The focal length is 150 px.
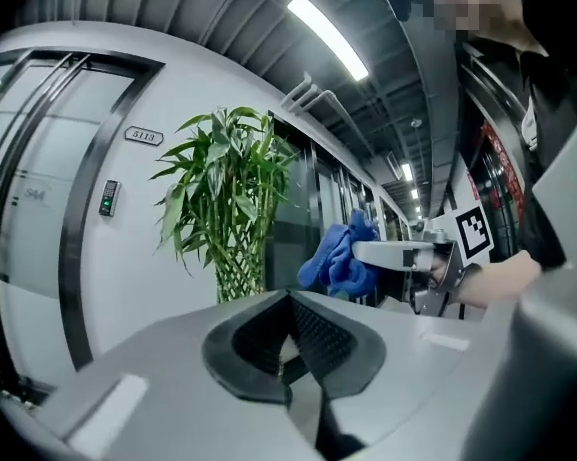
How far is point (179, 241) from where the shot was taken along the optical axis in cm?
37.4

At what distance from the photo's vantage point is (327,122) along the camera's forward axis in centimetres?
218.8

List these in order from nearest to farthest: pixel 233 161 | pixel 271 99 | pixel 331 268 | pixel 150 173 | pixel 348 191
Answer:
1. pixel 331 268
2. pixel 233 161
3. pixel 150 173
4. pixel 271 99
5. pixel 348 191

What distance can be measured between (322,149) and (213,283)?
2.093m

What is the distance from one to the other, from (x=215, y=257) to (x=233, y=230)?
15.1 centimetres

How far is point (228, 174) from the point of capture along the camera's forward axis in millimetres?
448

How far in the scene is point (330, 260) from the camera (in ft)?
0.582

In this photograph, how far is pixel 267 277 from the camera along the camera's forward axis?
1.096 m

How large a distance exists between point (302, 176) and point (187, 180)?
4.860ft

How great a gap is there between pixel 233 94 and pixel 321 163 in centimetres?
145.2

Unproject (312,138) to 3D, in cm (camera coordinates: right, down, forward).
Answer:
(34.1, -128.3, 187.2)

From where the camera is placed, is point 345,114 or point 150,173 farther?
point 345,114

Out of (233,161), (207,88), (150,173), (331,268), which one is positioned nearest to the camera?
(331,268)

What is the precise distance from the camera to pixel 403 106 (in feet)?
5.261

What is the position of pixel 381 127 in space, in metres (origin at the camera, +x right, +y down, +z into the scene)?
(1.685, -1.820, 2.100)

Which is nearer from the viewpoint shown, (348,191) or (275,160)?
(275,160)

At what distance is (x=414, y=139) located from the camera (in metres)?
2.227

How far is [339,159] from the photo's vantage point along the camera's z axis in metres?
2.287

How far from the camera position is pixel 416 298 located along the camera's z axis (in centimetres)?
15.2

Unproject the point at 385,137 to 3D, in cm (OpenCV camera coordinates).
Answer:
(191.7, -179.2, 234.0)

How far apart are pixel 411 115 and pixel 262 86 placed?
97.19 inches

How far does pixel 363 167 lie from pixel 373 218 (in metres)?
1.211
